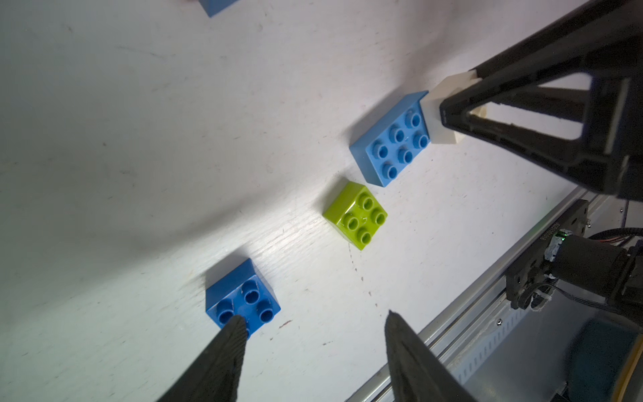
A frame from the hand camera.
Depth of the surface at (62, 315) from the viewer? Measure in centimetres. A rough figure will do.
11 cm
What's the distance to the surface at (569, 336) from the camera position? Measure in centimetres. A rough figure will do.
48 cm
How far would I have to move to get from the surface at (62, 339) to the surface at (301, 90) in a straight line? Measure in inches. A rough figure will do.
7 in
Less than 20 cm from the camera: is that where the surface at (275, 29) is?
yes
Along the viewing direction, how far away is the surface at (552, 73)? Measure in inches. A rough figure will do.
4 in
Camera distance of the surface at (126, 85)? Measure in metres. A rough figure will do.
0.10 m
